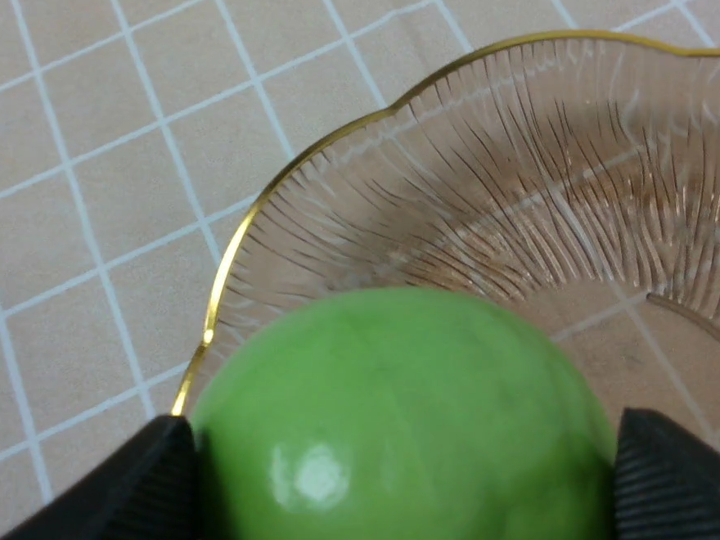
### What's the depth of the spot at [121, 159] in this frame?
32.7 cm

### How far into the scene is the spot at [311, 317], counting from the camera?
11.8 cm

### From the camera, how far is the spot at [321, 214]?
26.7 cm

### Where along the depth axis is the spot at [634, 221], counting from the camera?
28.4 cm

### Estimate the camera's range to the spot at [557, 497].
10.1 cm

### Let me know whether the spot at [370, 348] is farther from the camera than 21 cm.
No

